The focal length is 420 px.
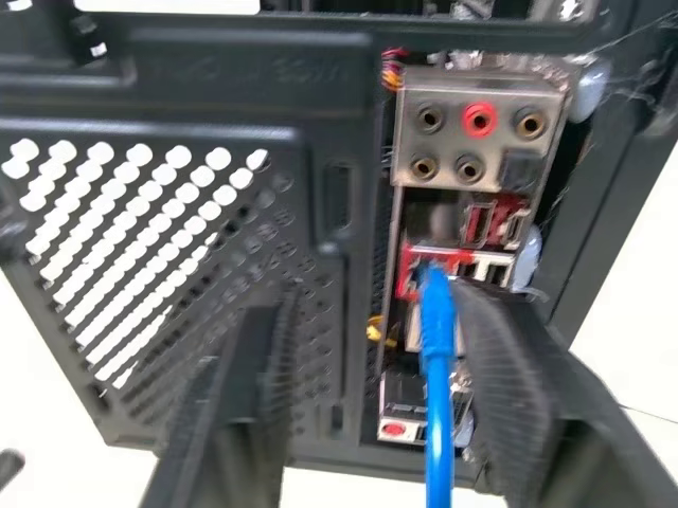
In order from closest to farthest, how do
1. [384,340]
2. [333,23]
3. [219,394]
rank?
1. [219,394]
2. [333,23]
3. [384,340]

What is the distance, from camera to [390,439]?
181 millimetres

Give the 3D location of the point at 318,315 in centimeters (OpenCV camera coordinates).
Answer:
(-0.5, 2.0, 13.7)

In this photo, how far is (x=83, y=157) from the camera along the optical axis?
10.9 cm

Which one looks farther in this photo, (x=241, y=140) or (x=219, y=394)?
(x=241, y=140)

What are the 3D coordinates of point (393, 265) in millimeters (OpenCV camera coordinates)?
(18, 4, 128)

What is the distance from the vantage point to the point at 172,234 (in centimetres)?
12.0

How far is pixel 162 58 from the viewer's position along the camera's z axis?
0.092m

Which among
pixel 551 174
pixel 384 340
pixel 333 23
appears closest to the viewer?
pixel 333 23

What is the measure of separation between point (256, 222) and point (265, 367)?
0.057 meters

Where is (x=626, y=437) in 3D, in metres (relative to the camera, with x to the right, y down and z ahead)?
(0.040, 0.025, 0.057)

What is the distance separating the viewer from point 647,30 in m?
0.083

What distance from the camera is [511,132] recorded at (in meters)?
0.099

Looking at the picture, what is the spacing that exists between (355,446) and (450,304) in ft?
0.382

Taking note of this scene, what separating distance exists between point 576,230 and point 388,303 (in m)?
0.058

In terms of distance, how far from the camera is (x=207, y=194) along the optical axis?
111 millimetres

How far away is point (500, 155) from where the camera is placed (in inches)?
4.01

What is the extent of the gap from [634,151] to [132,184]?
126mm

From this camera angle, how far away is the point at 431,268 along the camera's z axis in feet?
0.407

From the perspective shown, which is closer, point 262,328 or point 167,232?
point 262,328

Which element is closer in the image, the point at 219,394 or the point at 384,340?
the point at 219,394

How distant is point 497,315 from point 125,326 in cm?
12.4

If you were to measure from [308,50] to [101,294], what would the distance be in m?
0.103
